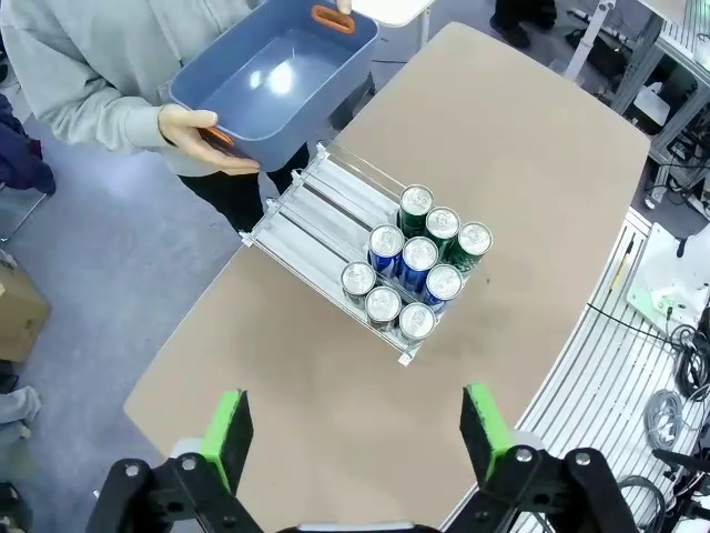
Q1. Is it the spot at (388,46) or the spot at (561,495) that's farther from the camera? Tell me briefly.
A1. The spot at (388,46) is more distant.

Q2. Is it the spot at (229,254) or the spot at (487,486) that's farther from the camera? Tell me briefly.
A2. The spot at (229,254) is more distant.

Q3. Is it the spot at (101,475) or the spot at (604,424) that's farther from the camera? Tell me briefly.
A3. The spot at (101,475) is more distant.

